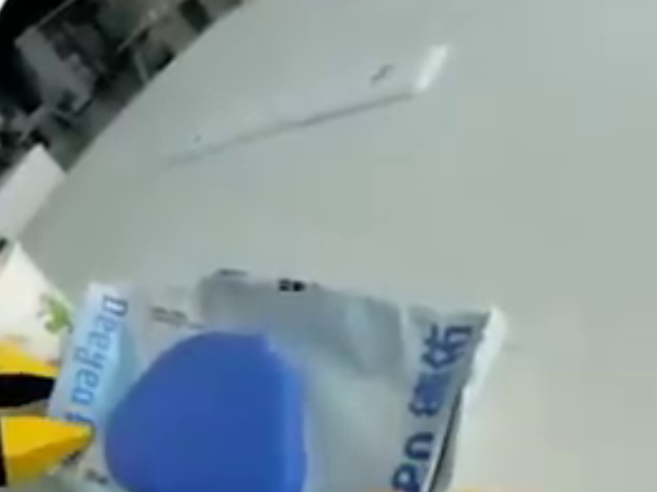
### Tell me the depth offset from point (297,465) to point (623,124). Use mm. Answer in a sentence.
The front-to-back separation from point (297,465) back to point (623,124) is 32 mm.

### Could you estimate how far point (63,181) is from the camera in mm? Answer in a sentence.
In this image, the depth of point (63,181) is roughly 809 mm.

### how far away is point (309,422) from the camera in this shot
Use mm. Answer in a sentence.
The camera's distance to point (309,422) comes out to 156 mm.

### Given point (560,38) and point (73,242), return the one farther from the camera. Answer in a sentence.
Checking point (560,38) against point (73,242), the farther from the camera turns out to be point (73,242).

### What distance separates point (36,377) from the camera in mm? Answer in a sentence.
In camera coordinates, point (36,377) has a depth of 227 mm.

### What's the 3D distance point (63,181) to point (36,377) in mm? Answer in a sentence.
Point (63,181) and point (36,377) sit about 677 mm from each other.

